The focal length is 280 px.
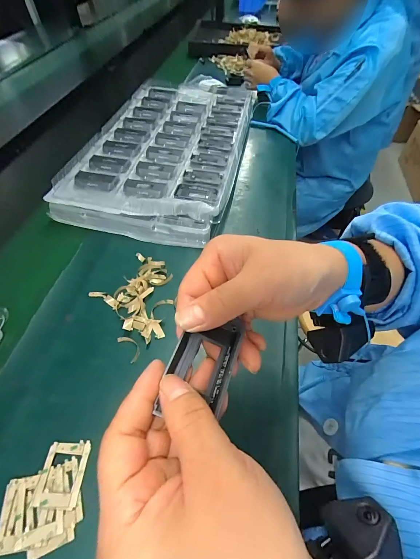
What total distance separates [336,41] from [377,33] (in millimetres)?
218

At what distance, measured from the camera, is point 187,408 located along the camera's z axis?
14.0 centimetres

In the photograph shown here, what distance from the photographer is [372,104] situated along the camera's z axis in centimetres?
68.2

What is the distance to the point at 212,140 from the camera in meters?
0.608

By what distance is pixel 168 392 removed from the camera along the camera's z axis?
0.152 m

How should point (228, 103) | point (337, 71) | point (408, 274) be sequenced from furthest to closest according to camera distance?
1. point (228, 103)
2. point (337, 71)
3. point (408, 274)

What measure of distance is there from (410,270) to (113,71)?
1245mm

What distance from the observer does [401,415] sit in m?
0.191

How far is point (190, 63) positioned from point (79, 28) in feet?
2.750

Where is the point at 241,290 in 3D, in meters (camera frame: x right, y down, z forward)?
(0.019, 0.007, 0.167)

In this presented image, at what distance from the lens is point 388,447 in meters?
0.189

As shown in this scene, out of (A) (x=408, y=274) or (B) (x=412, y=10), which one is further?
(B) (x=412, y=10)

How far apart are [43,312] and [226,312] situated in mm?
324

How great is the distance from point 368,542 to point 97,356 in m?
0.310

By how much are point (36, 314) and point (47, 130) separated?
0.717 meters

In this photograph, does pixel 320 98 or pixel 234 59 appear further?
pixel 234 59

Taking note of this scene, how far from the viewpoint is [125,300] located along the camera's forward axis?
15.82 inches

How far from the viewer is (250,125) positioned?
73.8cm

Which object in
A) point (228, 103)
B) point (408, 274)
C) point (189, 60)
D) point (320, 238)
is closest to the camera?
point (408, 274)

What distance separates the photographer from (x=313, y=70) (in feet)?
2.451

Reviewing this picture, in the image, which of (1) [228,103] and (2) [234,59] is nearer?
(1) [228,103]

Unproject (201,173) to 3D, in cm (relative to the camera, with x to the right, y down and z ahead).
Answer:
(-1.6, -20.2, 52.7)

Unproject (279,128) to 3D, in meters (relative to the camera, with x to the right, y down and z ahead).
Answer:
(0.181, -0.393, 0.718)
